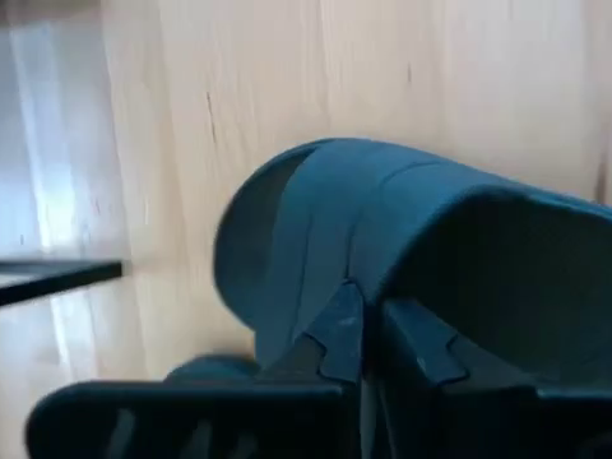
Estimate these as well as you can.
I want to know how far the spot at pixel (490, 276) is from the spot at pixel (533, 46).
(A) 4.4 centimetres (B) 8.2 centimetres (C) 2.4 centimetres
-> (B) 8.2 centimetres
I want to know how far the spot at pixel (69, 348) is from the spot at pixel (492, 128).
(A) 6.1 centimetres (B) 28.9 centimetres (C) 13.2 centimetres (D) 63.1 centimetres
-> (B) 28.9 centimetres
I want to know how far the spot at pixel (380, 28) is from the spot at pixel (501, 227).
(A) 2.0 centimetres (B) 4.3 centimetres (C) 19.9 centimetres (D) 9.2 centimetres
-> (D) 9.2 centimetres
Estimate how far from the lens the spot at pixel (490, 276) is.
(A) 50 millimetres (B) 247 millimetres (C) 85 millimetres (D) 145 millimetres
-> (D) 145 millimetres
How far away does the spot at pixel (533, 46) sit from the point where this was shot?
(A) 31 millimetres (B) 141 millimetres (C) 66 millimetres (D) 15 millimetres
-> (B) 141 millimetres
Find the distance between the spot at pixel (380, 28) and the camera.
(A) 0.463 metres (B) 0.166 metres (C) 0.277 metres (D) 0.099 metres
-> (B) 0.166 metres
